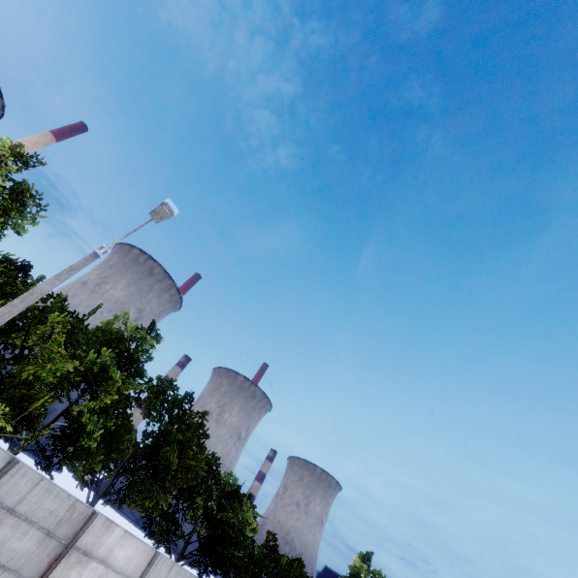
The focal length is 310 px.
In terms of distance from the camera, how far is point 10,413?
12.3 meters

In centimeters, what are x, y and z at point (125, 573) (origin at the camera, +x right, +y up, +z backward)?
(-544, -943, -1054)

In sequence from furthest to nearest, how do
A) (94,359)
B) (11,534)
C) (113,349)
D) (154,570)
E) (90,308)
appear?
1. (90,308)
2. (113,349)
3. (94,359)
4. (154,570)
5. (11,534)

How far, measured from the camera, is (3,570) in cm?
843

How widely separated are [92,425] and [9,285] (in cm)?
633

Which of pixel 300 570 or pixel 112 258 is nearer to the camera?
pixel 300 570

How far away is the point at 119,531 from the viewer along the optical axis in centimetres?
1055

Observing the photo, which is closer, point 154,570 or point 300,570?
point 154,570

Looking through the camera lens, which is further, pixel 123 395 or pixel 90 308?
pixel 90 308

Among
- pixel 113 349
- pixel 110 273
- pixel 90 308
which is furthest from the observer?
pixel 110 273

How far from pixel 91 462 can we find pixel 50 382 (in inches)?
153

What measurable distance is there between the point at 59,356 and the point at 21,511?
4.66 m

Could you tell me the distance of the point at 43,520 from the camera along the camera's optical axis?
9.08 m

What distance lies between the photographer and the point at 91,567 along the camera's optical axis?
389 inches

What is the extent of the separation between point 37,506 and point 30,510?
0.15m

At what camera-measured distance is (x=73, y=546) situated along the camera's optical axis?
31.5ft

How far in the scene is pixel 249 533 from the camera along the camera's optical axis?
19881 millimetres

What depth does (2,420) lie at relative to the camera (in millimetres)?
10755

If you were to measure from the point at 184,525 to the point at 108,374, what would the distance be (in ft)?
265

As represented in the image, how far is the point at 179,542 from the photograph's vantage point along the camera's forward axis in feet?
234

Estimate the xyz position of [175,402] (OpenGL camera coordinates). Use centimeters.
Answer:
(-601, -596, -1643)

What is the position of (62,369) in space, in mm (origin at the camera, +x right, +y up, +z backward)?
(-8501, -3020, -11724)

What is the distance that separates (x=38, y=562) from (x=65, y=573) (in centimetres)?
97
